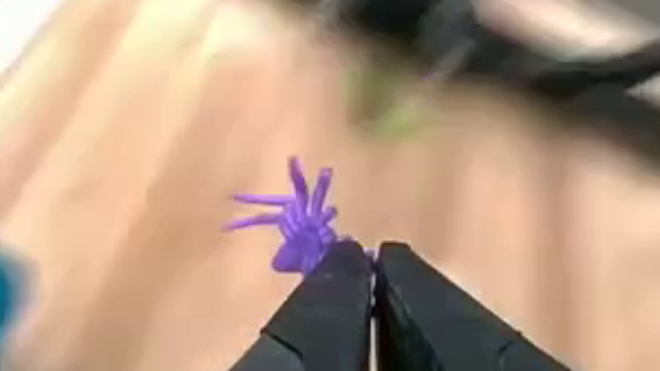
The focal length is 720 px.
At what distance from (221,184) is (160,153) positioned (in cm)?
4.1

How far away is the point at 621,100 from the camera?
627mm

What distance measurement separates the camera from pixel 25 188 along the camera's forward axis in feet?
1.248

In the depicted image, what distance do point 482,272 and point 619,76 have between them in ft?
0.738

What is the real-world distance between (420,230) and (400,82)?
134mm

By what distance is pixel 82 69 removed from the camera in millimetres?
442

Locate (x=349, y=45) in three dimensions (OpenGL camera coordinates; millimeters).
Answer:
(15, 109, -555)

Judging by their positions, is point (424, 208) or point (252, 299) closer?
point (252, 299)

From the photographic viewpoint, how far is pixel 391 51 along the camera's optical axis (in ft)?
1.864

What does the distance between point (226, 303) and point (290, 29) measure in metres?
0.239

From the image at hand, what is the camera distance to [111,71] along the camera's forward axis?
450mm

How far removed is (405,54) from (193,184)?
0.748 feet

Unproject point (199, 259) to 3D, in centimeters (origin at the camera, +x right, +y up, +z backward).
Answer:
(-7.2, -4.1, -39.6)

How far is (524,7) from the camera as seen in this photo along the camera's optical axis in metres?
0.669

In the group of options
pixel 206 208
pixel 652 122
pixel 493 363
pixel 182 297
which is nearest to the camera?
pixel 493 363

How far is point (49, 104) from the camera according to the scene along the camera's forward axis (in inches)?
16.44

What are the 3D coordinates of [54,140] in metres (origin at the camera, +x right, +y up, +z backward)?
(-0.158, 0.026, -0.405)

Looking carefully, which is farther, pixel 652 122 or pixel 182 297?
pixel 652 122

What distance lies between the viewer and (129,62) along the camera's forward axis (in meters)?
0.460

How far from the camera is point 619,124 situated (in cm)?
60.8

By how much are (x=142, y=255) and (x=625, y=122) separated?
0.429 m

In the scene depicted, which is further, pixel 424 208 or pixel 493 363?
pixel 424 208

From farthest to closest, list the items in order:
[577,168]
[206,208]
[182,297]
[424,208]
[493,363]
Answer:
1. [577,168]
2. [424,208]
3. [206,208]
4. [182,297]
5. [493,363]
